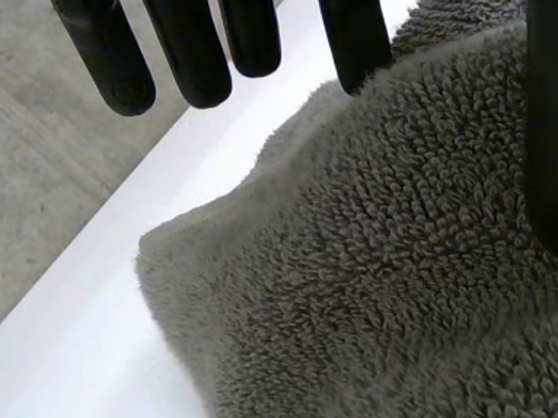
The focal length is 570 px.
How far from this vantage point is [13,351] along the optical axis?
43.2cm

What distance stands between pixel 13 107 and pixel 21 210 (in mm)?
90

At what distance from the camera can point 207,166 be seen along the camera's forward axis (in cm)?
43.1

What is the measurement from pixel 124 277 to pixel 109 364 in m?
0.081

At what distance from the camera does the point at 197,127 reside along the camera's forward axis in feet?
1.746

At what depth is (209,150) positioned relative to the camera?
0.458 meters

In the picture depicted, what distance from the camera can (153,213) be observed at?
43.9 centimetres

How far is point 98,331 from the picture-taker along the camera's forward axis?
0.363 meters

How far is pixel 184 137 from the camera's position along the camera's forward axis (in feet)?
1.767

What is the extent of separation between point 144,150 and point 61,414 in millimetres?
313

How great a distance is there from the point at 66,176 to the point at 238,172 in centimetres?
22.7

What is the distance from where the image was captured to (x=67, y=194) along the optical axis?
0.537 metres

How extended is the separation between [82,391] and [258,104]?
24.1 centimetres

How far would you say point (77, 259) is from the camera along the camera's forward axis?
0.487 meters

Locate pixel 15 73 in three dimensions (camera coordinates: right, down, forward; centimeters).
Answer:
(-23.0, -11.9, 51.7)

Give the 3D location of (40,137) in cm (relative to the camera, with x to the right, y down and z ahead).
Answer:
(-21.1, -6.4, 52.6)

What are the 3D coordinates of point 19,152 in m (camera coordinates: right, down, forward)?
(-0.224, -0.050, 0.515)

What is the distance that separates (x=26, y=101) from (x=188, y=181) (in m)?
0.189
